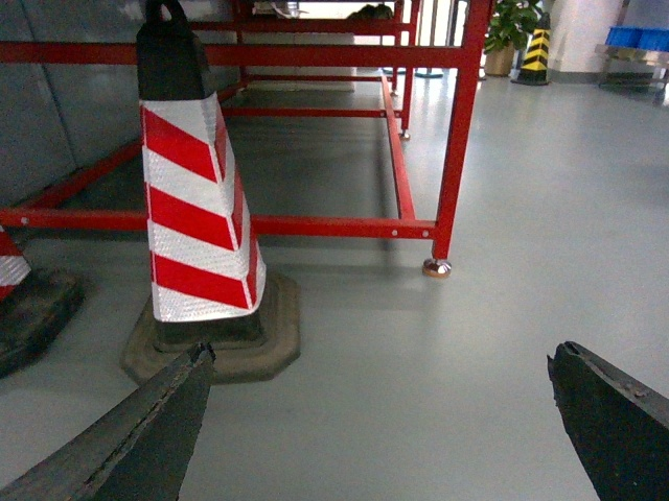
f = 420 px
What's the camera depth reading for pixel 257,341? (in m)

about 0.868 m

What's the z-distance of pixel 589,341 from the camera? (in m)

about 0.930 m

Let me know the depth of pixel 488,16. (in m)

about 0.826 m

